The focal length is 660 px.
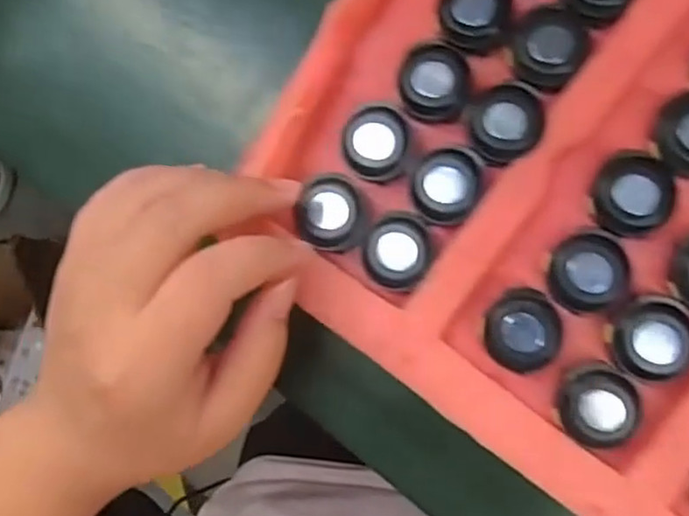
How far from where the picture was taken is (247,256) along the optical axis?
0.21 m

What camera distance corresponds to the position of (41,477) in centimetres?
24.3

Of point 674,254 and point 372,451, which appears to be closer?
point 674,254

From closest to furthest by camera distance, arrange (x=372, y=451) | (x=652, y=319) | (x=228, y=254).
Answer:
(x=228, y=254) < (x=652, y=319) < (x=372, y=451)

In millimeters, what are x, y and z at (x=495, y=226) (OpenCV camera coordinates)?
(57, -12, 252)

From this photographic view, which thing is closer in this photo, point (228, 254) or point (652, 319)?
point (228, 254)

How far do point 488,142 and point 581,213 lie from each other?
0.05 metres

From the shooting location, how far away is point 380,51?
269 millimetres

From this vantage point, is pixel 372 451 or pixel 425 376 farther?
pixel 372 451

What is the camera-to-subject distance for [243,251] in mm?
210

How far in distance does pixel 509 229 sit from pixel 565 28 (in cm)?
7.8

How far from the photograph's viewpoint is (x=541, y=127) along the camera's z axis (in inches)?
9.71

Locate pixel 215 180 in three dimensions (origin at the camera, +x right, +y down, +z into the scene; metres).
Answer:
(-0.044, -0.026, 0.223)

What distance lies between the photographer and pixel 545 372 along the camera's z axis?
0.25m

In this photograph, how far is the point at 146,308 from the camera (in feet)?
0.68

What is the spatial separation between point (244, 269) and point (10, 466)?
0.405 feet

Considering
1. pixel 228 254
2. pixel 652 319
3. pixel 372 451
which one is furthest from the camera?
pixel 372 451

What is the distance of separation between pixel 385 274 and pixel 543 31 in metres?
0.11

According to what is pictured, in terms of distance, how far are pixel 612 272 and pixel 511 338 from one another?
4.3 cm

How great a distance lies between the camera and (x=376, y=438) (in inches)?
11.13

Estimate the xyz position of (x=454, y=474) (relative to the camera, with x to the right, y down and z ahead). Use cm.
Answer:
(4.6, 9.0, 27.7)

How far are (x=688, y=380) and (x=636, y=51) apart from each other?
0.12 m

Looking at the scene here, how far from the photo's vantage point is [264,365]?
0.765 feet
